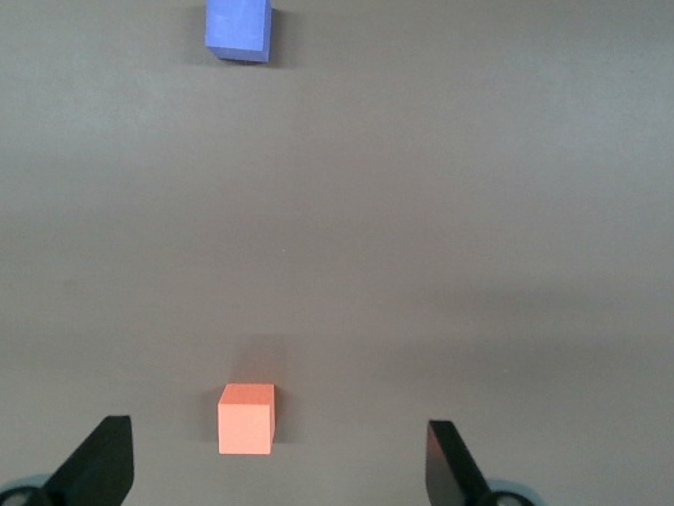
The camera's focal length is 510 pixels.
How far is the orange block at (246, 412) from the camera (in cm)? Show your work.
Real size ≈ 8.2 cm
Endpoints: (246, 384), (246, 454)
Size in pixels = 454 - 384 = 70 px
Distance = focal length * real size / size in pixels = 510 * 8.2 / 70 = 59.7 cm
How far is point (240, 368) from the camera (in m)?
0.64
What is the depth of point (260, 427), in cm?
58.8
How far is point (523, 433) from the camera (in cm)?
65.1
